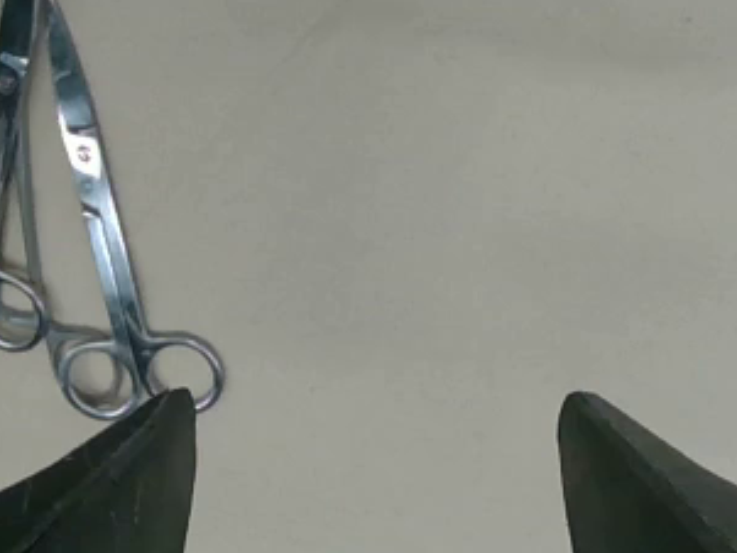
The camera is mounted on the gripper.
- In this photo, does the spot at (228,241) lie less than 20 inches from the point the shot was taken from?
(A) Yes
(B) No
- (A) Yes
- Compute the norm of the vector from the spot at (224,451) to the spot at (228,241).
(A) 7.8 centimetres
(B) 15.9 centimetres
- (A) 7.8 centimetres
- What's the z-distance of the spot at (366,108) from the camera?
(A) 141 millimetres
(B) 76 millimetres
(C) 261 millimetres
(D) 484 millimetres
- (C) 261 millimetres
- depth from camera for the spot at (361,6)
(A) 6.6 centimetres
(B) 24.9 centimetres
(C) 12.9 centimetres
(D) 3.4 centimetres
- (B) 24.9 centimetres
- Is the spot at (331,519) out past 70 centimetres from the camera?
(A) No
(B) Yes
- (A) No
